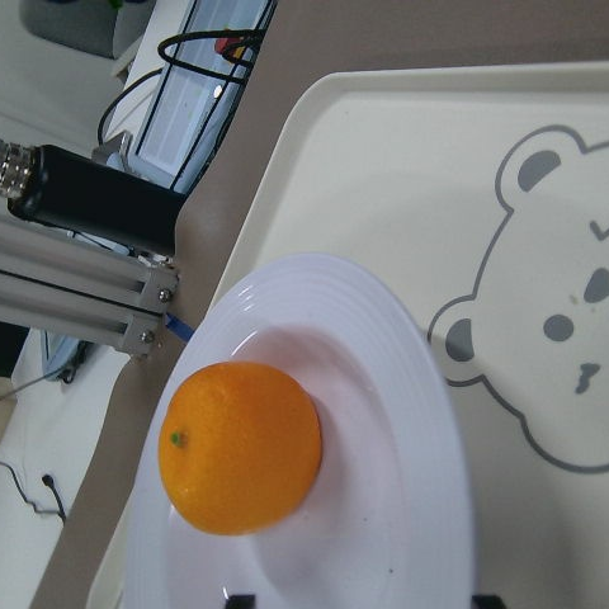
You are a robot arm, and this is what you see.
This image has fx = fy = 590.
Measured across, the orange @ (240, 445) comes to 0.059 metres.
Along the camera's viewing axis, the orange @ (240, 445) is 0.198 metres out.
